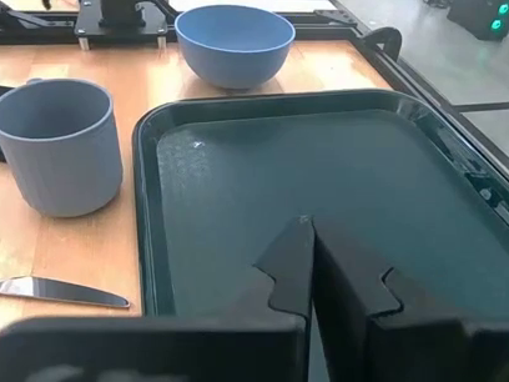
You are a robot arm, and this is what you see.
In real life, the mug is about 0.116 metres long.
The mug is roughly 0.082 metres across.
